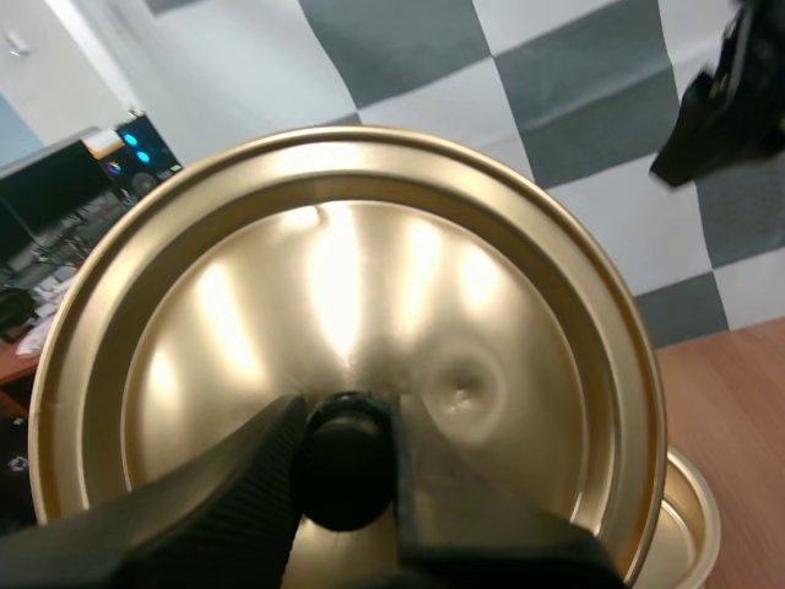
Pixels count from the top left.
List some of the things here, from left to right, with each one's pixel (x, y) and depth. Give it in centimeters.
- black computer monitor: [47, 188]; 319.6 cm
- gold metal pot: [683, 550]; 36.5 cm

